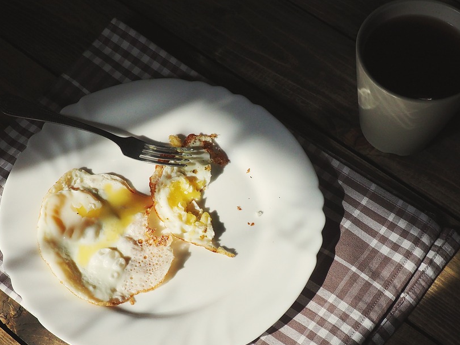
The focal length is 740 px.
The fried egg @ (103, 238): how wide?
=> Around 10.7 centimeters.
